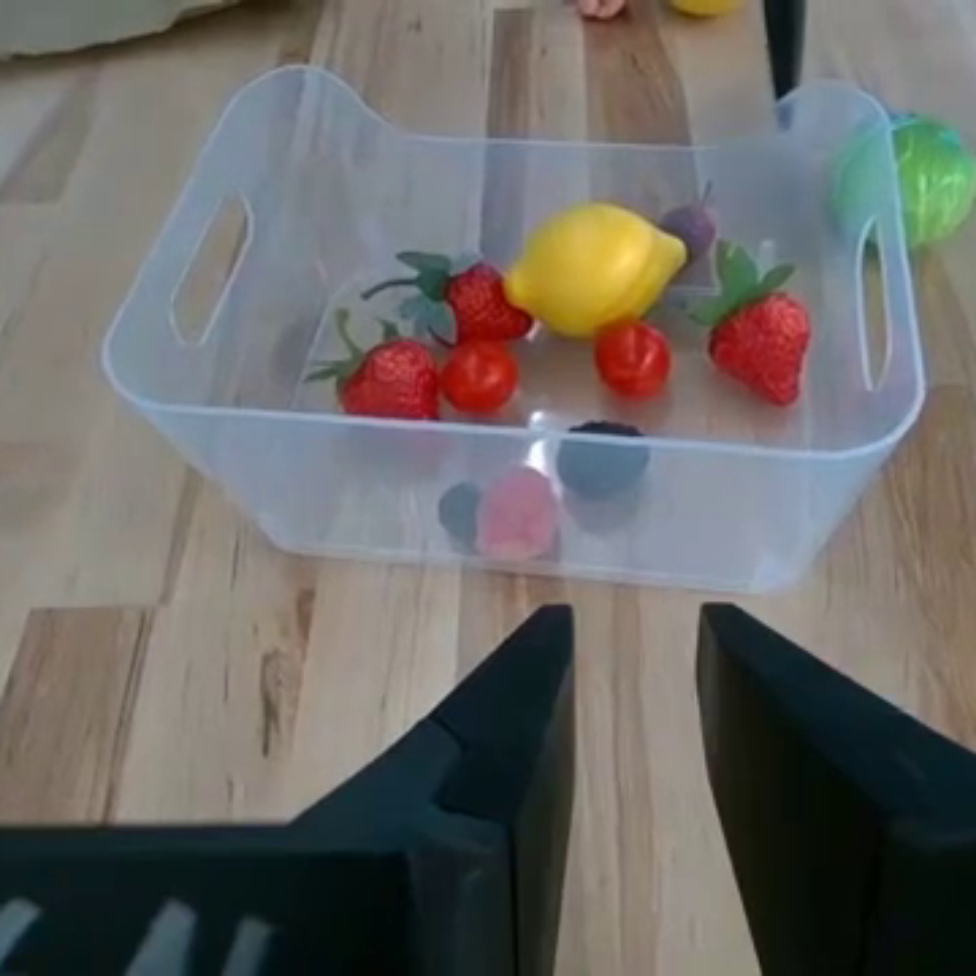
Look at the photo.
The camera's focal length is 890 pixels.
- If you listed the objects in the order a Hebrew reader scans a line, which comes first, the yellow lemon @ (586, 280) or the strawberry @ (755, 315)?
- the strawberry
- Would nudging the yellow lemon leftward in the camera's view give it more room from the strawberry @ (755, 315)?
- yes
